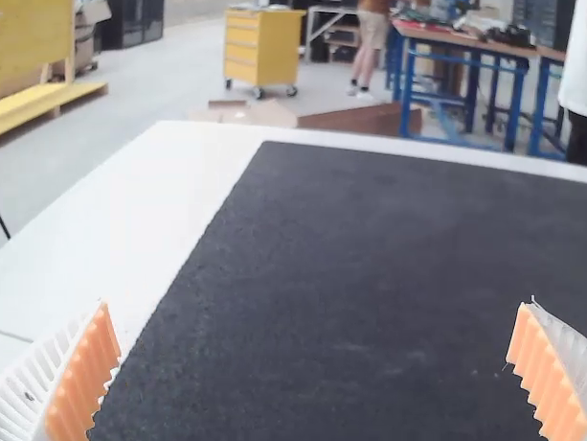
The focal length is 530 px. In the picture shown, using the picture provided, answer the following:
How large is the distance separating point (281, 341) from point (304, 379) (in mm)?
52

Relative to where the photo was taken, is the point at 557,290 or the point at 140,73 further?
the point at 140,73

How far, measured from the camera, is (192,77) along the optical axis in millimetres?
5754

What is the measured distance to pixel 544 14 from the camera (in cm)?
269.0

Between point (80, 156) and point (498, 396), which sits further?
point (80, 156)

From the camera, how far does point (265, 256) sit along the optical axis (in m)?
0.579

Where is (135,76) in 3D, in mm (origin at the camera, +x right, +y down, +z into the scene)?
(-1879, -1700, 5770)

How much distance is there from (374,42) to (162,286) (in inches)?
183.45

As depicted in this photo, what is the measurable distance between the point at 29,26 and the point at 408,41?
138.03 inches

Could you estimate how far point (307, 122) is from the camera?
290.6cm

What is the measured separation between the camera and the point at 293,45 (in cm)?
481.8

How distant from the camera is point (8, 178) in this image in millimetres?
2806

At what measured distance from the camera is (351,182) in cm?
80.9

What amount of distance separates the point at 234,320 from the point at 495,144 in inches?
145.22

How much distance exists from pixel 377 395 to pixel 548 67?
2.878 metres

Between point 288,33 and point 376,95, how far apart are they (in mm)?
1092

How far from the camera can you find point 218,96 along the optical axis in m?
4.886

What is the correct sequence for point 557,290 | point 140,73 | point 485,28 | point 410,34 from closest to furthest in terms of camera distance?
1. point 557,290
2. point 410,34
3. point 485,28
4. point 140,73

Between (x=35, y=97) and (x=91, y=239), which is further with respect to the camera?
(x=35, y=97)

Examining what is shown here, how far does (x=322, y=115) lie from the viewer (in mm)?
2920

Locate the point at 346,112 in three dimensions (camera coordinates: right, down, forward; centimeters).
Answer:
(29.8, -61.7, 297.0)

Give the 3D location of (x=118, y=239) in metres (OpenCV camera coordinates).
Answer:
(-0.211, 0.022, 0.604)

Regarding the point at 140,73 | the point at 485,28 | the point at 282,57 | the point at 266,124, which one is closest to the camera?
the point at 485,28
